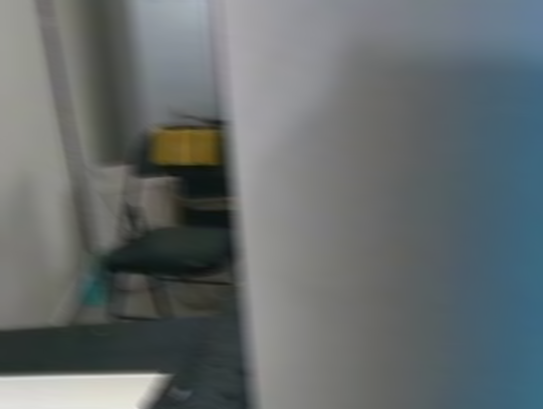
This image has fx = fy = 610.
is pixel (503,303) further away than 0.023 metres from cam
yes

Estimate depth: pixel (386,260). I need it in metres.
Roughly 0.054 metres.

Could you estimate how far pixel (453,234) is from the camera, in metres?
Around 0.052 metres.

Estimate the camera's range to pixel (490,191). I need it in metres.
Its depth is about 0.050 metres.

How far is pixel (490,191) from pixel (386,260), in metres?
~0.011 metres

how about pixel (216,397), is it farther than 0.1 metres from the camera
no

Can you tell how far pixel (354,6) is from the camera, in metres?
Around 0.048 metres.

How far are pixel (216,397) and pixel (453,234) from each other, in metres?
About 0.030 metres, straight-line.

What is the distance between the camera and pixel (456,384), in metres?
It's roughly 0.056 metres from the lens.

